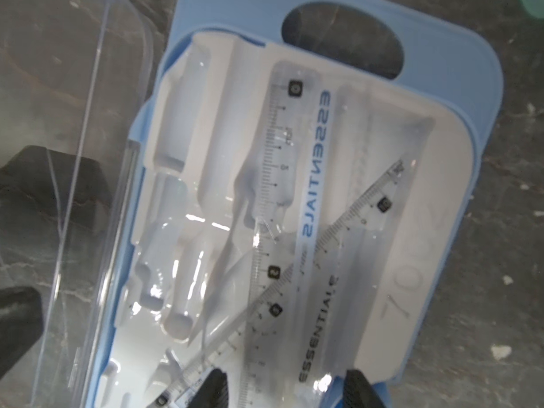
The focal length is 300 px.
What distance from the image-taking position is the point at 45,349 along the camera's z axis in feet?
0.411

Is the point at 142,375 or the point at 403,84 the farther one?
the point at 142,375

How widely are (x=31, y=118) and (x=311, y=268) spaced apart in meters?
0.112

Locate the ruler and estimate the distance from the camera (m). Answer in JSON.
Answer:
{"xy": [293, 168], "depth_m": 0.088}

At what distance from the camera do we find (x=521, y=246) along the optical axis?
0.105 meters

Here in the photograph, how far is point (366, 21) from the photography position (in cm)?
9.9

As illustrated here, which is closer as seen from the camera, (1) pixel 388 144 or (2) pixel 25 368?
(1) pixel 388 144

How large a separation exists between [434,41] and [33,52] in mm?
133

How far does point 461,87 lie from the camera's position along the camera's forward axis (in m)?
0.086

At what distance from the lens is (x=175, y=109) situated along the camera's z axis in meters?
0.091

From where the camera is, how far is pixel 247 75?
85 millimetres

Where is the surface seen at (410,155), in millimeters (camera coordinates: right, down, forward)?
(41, -13, 85)

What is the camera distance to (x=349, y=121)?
0.085m

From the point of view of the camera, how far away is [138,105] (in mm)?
110

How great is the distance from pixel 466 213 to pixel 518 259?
0.026 metres

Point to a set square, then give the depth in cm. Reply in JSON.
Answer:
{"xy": [340, 232], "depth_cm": 9.1}

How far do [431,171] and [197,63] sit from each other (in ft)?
0.242

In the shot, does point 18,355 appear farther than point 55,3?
No

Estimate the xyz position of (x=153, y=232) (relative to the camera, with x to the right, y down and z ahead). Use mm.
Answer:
(-38, 9, 99)
